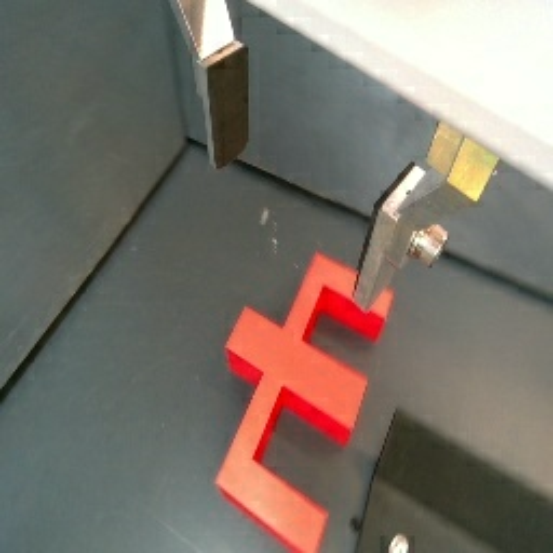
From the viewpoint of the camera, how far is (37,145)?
28.9cm

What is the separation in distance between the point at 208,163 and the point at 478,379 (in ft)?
1.015

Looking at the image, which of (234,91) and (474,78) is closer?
(474,78)

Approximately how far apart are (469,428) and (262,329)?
165 mm

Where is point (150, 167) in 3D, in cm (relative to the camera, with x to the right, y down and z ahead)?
(-12.8, -8.9, 35.9)

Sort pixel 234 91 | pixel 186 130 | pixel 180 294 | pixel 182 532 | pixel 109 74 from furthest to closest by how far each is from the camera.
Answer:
pixel 186 130
pixel 109 74
pixel 180 294
pixel 182 532
pixel 234 91

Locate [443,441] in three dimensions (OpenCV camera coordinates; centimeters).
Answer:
(10.9, 7.7, 21.1)

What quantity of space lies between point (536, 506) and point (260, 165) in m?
0.309

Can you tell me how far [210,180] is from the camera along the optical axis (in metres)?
0.374

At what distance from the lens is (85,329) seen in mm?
294

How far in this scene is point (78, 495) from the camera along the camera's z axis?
0.235 m

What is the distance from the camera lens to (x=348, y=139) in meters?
0.336

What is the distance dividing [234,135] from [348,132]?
7.65 inches

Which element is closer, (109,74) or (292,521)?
(292,521)

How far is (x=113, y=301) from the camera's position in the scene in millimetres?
306

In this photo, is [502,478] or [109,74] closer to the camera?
[502,478]

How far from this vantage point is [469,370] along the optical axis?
0.889ft

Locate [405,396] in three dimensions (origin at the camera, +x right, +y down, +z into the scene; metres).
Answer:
(0.105, 0.069, 0.263)

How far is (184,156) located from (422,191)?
13.10 inches

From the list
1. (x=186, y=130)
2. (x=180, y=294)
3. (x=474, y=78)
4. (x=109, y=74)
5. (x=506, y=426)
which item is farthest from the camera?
(x=186, y=130)

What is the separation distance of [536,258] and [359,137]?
0.176m

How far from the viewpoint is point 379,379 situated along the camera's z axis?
269mm

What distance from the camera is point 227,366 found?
27.7cm
